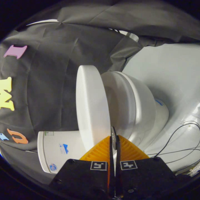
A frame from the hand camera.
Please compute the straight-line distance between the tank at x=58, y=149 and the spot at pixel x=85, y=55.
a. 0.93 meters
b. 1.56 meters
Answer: a. 0.93 meters
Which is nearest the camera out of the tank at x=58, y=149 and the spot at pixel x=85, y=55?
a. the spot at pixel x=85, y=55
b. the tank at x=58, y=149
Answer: b. the tank at x=58, y=149
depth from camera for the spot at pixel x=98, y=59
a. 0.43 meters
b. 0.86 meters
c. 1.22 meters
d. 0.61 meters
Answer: b. 0.86 meters
